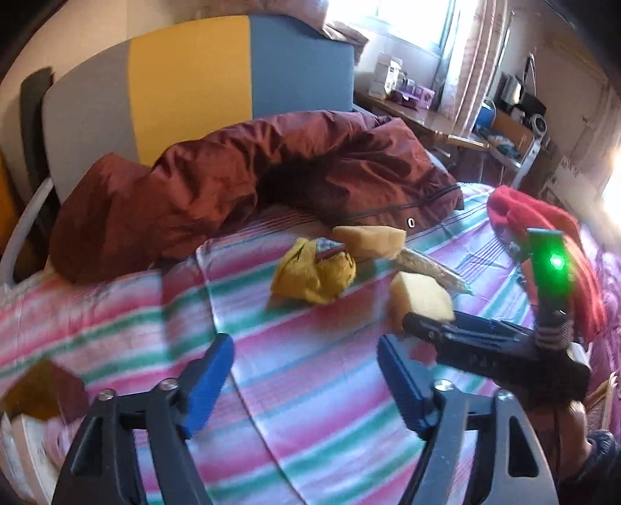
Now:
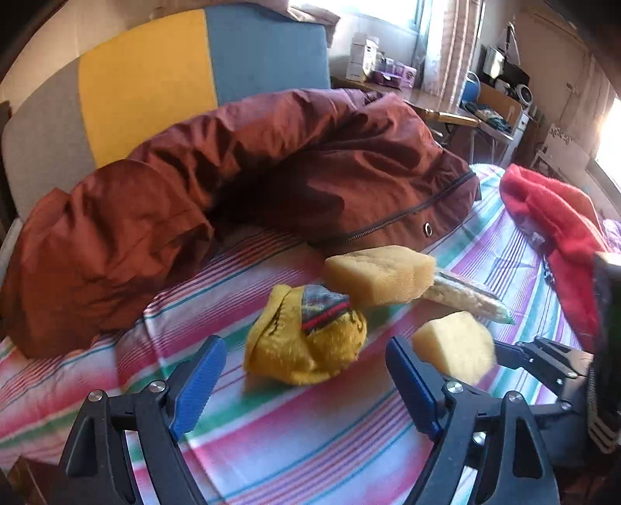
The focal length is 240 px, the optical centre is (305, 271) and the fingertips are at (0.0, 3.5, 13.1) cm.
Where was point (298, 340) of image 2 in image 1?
[311, 265]
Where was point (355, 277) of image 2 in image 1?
[350, 236]
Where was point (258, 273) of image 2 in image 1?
[284, 234]
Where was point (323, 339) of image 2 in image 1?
[327, 266]
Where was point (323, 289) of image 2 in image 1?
[330, 240]
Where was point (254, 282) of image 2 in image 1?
[281, 239]
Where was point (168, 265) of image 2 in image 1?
[224, 217]
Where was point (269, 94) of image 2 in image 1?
[305, 111]
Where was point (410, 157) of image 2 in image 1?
[403, 168]
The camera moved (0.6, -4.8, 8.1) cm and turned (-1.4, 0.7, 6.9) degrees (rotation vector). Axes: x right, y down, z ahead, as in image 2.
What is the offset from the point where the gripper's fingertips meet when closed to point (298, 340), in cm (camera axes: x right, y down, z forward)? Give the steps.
Match in image 1: (311, 265)
Lens distortion: small
With the camera's turn undone = (311, 265) rotated by (1.4, -0.7, -6.9) degrees = (307, 259)
Parallax in y = 259 − 340 = -81 px
Pixels from centre = 259 − 271 = -12 px
Depth = (focal length × move down − pixels from centre × move ahead) / parallax = (240 × (-4.8) − (-12) × 8.1) / (-81) = (-1152 − (-97.2)) / (-81) = -1054.8 / (-81) = 13.0 cm
Right of the camera = (x − centre x) × depth / focal length = (298 − 305) × 13.0 / 240 = -0.4 cm
Down from the camera = (y − centre y) × depth / focal length = (340 − 271) × 13.0 / 240 = 3.7 cm
Offset = (right, down, depth) − fingertips = (-0.4, 3.7, 13.0) − (0.0, 3.5, 13.1) = (-0.4, 0.2, -0.1) cm
Between the fingers? yes
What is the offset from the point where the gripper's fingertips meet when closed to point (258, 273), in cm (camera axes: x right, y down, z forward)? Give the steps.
Match in image 1: (284, 234)
Lens distortion: small
With the camera's turn undone = (284, 234) rotated by (1.4, -0.7, -6.9) degrees = (276, 231)
Parallax in y = 231 − 273 = -42 px
Pixels from centre = 231 − 271 = -40 px
Depth = (focal length × move down − pixels from centre × move ahead) / parallax = (240 × (-4.8) − (-40) × 8.1) / (-42) = (-1152 − (-324)) / (-42) = -828 / (-42) = 19.7 cm
Right of the camera = (x − centre x) × depth / focal length = (258 − 305) × 19.7 / 240 = -3.9 cm
Down from the camera = (y − centre y) × depth / focal length = (273 − 271) × 19.7 / 240 = 0.2 cm
Offset = (right, down, depth) − fingertips = (-3.9, 0.2, 19.7) − (0.0, 3.5, 13.1) = (-3.9, -3.3, 6.6) cm
Between the fingers? no
